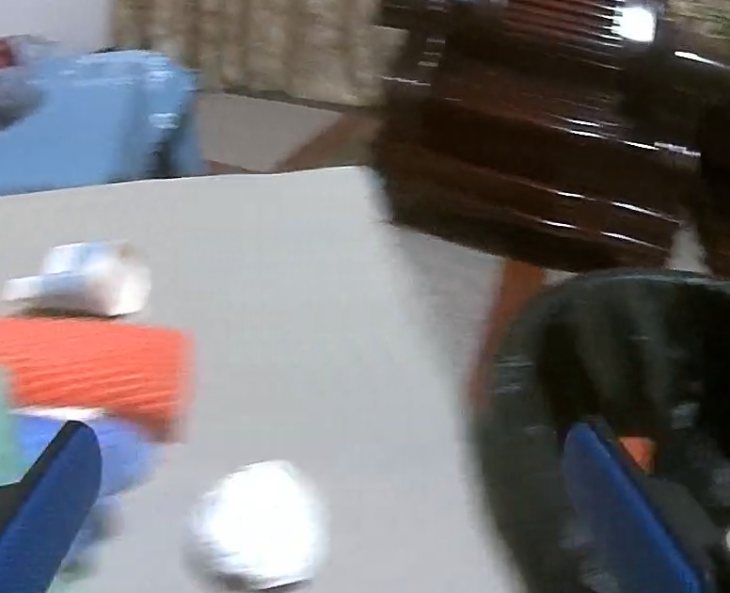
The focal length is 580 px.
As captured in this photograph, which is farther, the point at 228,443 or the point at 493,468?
the point at 228,443

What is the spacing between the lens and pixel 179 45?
86.35 inches

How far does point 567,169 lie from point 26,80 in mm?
1075

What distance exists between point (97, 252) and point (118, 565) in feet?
0.667

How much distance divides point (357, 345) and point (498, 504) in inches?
5.61

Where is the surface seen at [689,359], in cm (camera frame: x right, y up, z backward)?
(26.8, -5.5, -42.3)

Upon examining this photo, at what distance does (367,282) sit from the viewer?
0.434 m

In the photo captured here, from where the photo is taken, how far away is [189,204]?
1.645ft

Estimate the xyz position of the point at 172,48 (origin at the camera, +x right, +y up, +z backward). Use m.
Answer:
(-0.817, 1.054, -2.208)

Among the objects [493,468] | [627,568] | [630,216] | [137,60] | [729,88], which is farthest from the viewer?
[630,216]

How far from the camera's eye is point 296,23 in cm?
203.6

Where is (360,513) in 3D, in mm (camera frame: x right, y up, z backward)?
(-1, -109, -276)

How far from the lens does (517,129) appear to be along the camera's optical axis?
1.205 m

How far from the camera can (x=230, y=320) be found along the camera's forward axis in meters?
0.384

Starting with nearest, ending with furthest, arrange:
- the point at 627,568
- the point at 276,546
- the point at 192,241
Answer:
the point at 627,568 < the point at 276,546 < the point at 192,241

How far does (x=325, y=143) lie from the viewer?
6.122ft

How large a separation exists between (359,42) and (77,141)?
1.647 meters

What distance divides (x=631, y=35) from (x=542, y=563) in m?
1.694

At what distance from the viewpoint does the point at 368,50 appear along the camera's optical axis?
2.036 m

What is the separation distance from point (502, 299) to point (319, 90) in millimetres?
1325

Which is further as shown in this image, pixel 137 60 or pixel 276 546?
pixel 137 60

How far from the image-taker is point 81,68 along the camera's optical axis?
0.856 m

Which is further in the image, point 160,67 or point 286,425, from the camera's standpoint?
point 160,67
